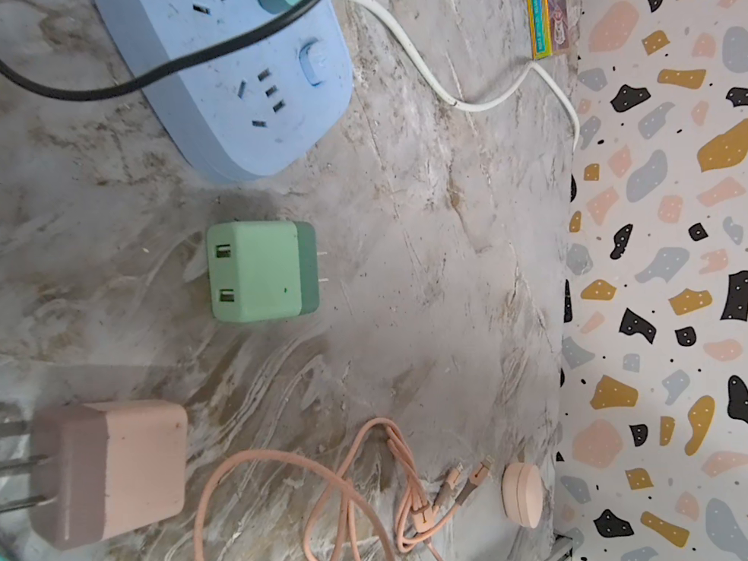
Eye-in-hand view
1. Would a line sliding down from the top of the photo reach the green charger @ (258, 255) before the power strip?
No
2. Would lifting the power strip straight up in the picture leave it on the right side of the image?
No
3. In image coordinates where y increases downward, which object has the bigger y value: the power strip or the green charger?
The green charger
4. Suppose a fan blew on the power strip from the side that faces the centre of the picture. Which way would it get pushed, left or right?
Left
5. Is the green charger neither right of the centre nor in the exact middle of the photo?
Yes
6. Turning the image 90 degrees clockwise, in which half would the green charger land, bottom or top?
Top
